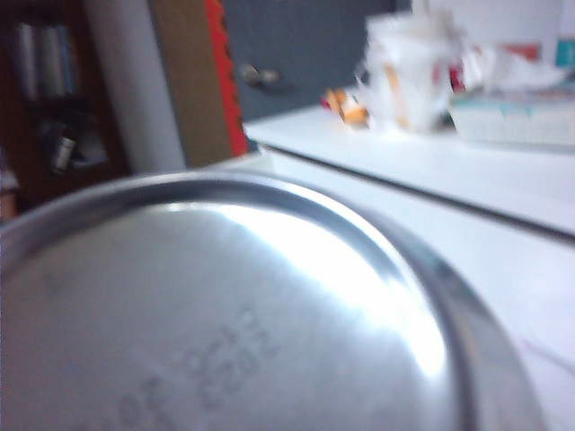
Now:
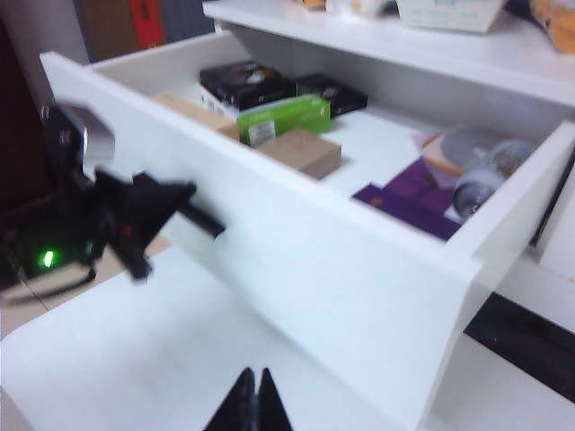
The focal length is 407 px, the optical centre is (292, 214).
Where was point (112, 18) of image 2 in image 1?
[211, 133]
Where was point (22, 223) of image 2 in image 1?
out of view
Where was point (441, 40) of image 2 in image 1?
[515, 163]
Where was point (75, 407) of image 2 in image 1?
out of view
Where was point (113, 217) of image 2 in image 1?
out of view
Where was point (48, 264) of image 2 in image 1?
out of view
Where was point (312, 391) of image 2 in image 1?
out of view
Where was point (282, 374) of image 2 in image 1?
out of view
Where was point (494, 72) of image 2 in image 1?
out of view
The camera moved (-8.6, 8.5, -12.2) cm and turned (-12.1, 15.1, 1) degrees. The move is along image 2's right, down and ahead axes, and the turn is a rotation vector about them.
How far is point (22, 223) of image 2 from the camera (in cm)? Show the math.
Same point in image 1: out of view, so can't triangulate
Depth ≈ 30.6 cm
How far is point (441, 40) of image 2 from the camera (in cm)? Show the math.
Same point in image 1: (515, 163)
Lens distortion: small
With the camera's turn undone = (515, 163) rotated by (12.1, -15.1, -1) degrees = (396, 79)
Shift in x = 396 - 441 = -45 px
Pixels from centre = 396 - 292 = 104 px
Depth = (focal length * move right - pixels from centre * move ahead) / shift = (407 * (-8.6) - 104 * (-12.2)) / (-45) = (-3500.2 - (-1268.8)) / (-45) = -2231.4 / (-45) = 49.6 cm
